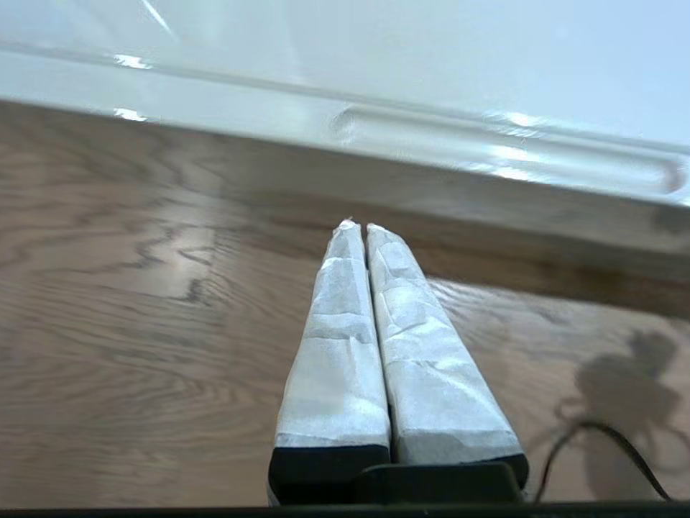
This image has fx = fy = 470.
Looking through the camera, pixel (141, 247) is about 77.5 cm away.
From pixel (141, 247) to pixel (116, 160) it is 15.6 cm.
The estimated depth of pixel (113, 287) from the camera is 77.2 cm.
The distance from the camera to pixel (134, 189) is 77.7 cm.
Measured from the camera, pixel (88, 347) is 76.9 cm away.
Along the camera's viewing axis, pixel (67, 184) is 77.2 cm out.
